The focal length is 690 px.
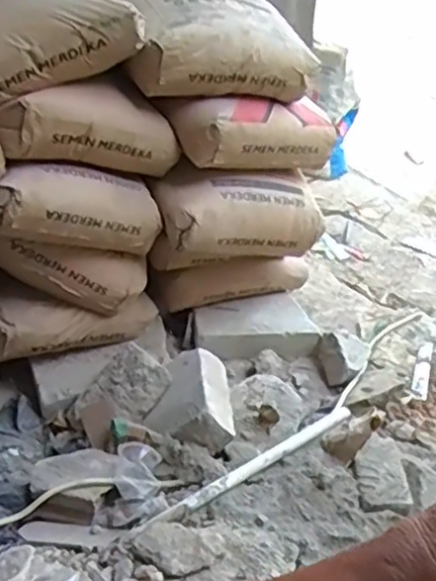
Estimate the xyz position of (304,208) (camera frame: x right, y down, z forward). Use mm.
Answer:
(177, -168, 1448)

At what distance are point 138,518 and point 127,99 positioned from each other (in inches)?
28.00

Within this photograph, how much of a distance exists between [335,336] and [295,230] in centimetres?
25.2

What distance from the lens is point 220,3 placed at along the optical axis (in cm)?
131.4

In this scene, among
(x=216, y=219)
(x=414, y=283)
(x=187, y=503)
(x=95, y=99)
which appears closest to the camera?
(x=187, y=503)

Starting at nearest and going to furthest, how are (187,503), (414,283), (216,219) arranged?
(187,503)
(216,219)
(414,283)

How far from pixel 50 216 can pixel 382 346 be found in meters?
0.821

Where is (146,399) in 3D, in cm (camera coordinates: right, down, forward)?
(-13.1, 20.0, 124.9)

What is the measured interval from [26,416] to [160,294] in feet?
1.302

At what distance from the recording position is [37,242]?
1.250 metres

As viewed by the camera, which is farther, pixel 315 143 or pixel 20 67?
pixel 315 143

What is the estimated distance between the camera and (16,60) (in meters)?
1.083

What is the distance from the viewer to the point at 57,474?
1.118 meters

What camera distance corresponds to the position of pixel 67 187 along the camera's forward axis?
1195 millimetres

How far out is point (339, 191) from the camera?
2561 millimetres

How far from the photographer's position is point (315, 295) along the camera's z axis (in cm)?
179.1

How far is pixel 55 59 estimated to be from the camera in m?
1.105

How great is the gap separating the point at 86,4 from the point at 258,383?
738 millimetres

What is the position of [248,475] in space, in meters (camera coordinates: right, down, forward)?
(0.051, 0.305, 1.117)

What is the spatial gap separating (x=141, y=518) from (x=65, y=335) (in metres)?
0.434

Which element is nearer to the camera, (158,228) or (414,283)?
(158,228)

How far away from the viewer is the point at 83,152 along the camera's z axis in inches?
47.06

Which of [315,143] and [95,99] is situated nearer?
[95,99]
